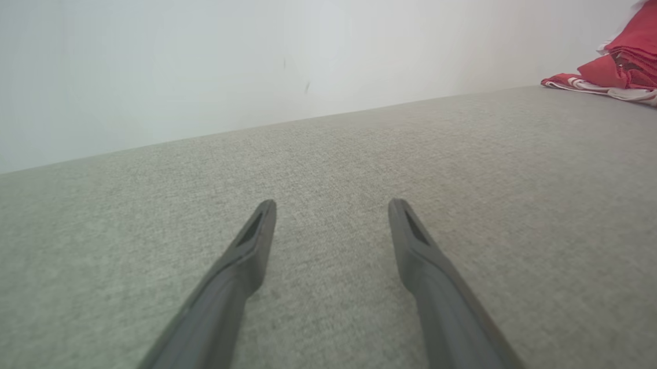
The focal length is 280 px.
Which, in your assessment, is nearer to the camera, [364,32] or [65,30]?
[65,30]

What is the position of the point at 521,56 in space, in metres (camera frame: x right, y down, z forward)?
(0.453, -0.302, 0.656)

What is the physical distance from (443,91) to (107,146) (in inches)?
23.60

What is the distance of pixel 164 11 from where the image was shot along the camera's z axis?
33.6 cm

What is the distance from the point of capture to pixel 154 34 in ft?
1.12

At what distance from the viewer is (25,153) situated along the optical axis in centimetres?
33.0

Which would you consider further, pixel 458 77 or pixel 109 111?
pixel 458 77

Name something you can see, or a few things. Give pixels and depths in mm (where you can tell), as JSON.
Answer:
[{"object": "garment", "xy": [653, 61]}, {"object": "white wall", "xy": [248, 56], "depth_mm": 401}]

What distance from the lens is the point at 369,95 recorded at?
1.706 feet

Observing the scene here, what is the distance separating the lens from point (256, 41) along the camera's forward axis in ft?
1.30

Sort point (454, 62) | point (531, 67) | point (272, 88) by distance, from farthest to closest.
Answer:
point (531, 67) > point (454, 62) > point (272, 88)

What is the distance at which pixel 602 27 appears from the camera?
0.75 m

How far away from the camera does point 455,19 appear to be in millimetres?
529

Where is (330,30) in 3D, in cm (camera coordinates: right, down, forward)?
(0.4, -23.4, 43.6)

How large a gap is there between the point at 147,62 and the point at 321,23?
9.60 inches

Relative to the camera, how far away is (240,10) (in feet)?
1.22

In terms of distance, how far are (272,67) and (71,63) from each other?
0.24 metres

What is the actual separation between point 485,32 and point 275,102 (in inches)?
18.18
